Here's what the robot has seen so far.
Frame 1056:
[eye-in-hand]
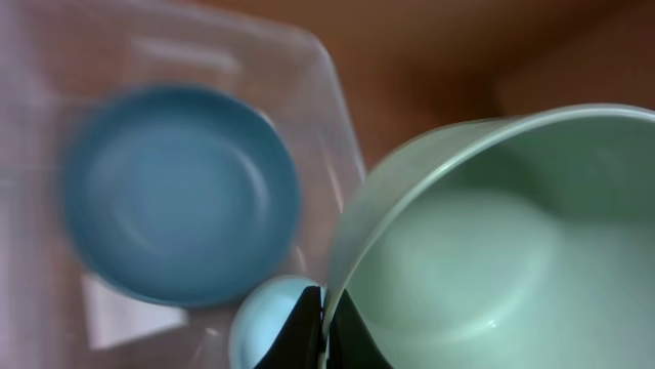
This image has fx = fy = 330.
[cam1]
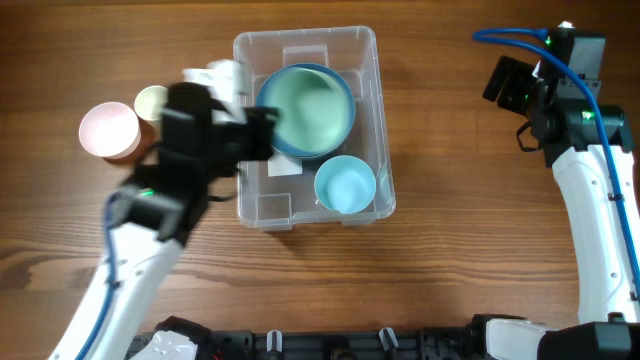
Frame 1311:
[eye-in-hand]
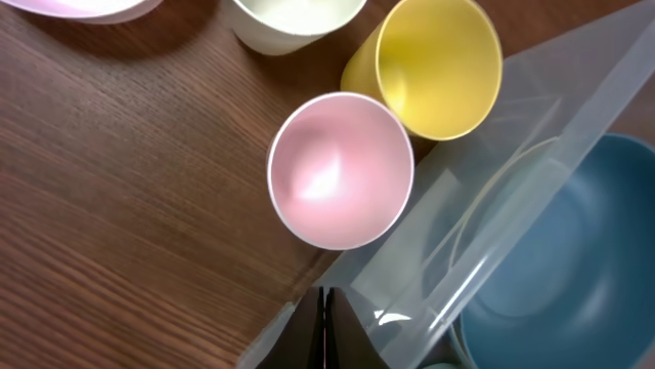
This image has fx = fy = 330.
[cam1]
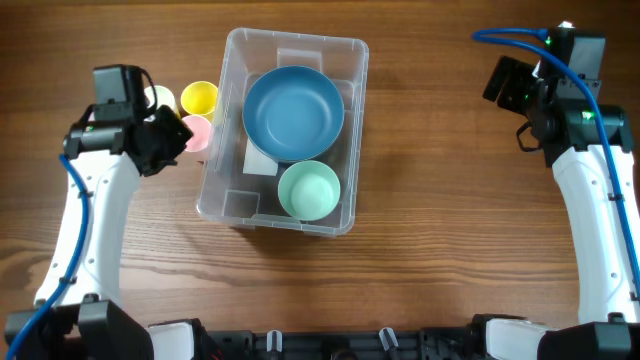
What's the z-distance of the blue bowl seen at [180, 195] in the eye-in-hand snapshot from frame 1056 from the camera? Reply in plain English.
About 32.7 cm.
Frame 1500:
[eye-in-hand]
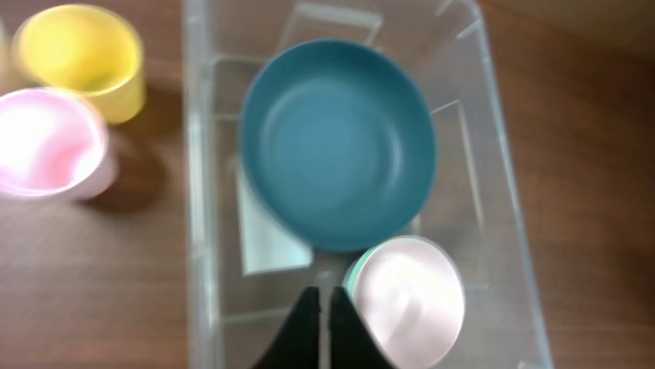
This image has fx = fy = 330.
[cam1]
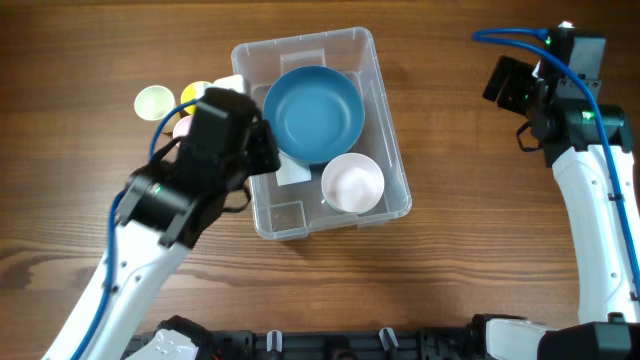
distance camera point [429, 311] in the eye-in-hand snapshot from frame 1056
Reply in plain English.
Around 14.0 cm.
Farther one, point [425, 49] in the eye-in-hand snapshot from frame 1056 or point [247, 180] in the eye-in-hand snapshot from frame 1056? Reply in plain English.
My answer is point [425, 49] in the eye-in-hand snapshot from frame 1056.
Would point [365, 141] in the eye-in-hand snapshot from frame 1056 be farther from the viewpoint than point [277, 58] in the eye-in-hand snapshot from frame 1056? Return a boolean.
True
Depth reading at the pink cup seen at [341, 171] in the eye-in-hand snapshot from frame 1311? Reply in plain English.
It's about 24.1 cm away.
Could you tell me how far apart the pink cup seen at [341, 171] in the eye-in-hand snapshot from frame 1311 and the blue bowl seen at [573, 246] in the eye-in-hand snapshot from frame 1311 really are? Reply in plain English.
About 22.6 cm apart.
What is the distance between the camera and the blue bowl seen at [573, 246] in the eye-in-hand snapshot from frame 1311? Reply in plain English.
I'd estimate 29.4 cm.
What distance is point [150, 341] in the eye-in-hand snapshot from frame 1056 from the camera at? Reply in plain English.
It's 29.3 cm away.
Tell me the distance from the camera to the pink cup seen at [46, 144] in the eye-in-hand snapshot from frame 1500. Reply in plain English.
The pink cup seen at [46, 144] in the eye-in-hand snapshot from frame 1500 sits about 28.0 cm away.
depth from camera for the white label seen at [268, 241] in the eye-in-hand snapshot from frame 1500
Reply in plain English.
Looks like 34.6 cm.
